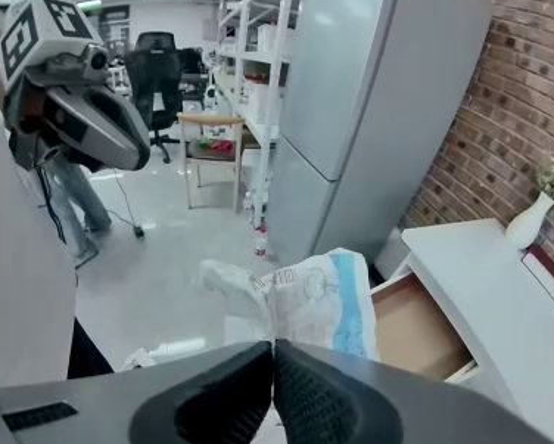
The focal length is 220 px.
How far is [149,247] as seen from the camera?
1.350 m

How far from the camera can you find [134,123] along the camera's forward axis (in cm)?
19.0

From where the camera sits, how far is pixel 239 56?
1647mm

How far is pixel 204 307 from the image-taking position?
112.5 cm

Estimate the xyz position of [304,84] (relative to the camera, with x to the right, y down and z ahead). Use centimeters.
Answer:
(11.9, -58.3, 86.6)

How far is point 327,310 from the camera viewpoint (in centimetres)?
13.1

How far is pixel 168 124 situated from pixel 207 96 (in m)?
2.130

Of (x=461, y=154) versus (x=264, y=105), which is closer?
(x=461, y=154)

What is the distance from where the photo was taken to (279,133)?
3.828ft

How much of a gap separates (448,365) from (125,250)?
1705 millimetres

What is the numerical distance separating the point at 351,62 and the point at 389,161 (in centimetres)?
42.2

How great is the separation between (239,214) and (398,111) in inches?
51.96

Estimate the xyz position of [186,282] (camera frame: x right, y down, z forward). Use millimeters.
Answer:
(-527, 352, 1216)

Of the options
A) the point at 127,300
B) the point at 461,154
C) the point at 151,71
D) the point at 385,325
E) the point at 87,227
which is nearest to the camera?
the point at 385,325

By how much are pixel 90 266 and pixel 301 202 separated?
4.382 feet

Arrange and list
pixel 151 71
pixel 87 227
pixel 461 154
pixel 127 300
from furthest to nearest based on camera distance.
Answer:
pixel 151 71
pixel 87 227
pixel 127 300
pixel 461 154

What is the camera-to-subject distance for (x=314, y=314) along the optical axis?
0.421ft

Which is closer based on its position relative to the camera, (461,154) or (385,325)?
(385,325)

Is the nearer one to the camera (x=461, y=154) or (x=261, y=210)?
(x=461, y=154)

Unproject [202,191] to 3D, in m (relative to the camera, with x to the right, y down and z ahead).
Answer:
(-0.654, -0.275, 1.897)

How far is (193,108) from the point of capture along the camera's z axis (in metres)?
3.676

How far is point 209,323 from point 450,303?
1040 millimetres

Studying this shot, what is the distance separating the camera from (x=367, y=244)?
4.130 feet
